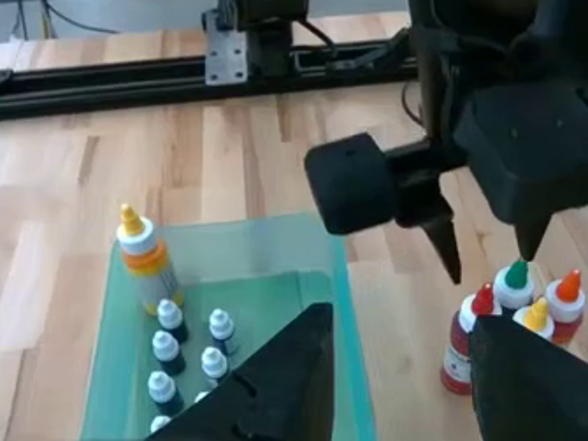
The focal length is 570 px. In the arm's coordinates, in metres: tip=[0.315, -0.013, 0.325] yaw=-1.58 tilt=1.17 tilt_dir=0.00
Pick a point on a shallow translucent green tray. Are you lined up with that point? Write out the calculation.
Shallow translucent green tray: at (244, 253)
Where the gripper would land, going straight down: below the image
Offset right in the image ≈ -0.123 m
Offset up in the image ≈ 0.309 m
Image right, in the arm's axes = (cos(yaw), sin(yaw)) = (cos(-1.58), sin(-1.58)) = (-0.009, -1.000)
Image up, in the arm's axes = (-sin(yaw), cos(yaw)) = (1.000, -0.009)
Move = offset right × image right + offset up × image up = -0.123 × (-0.009, -1.000) + 0.309 × (1.000, -0.009) = (0.310, 0.120) m
Goal = tip + move = (0.315, -0.013) + (0.310, 0.120) = (0.625, 0.107) m
Distance to move = √(0.310² + 0.120²) = 0.332 m
Lined up (within 0.02 m)? 0.332 ≥ 0.02, so no
